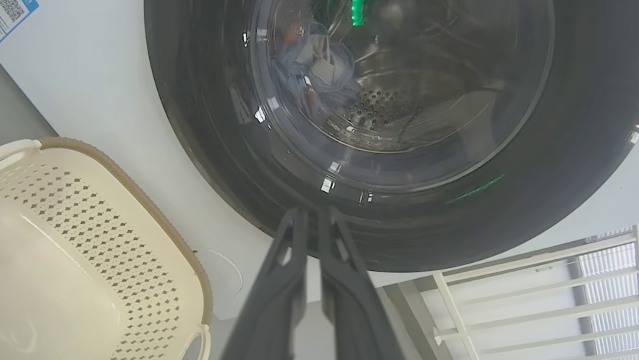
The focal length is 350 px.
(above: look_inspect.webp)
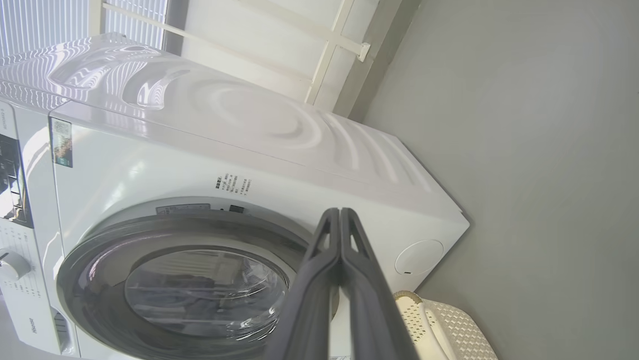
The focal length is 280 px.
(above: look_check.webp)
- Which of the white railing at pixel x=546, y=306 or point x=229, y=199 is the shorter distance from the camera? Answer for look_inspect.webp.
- point x=229, y=199
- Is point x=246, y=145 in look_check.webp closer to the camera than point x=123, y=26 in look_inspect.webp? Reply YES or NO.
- NO
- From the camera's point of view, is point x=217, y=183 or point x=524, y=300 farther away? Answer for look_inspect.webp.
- point x=524, y=300
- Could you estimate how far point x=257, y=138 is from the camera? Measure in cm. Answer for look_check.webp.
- 49.9 cm
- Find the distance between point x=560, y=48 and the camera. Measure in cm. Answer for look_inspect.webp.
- 31.3 cm
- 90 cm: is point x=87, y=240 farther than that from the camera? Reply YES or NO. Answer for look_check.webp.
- NO
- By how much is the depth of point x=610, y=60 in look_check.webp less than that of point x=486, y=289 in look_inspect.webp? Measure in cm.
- 102.8 cm
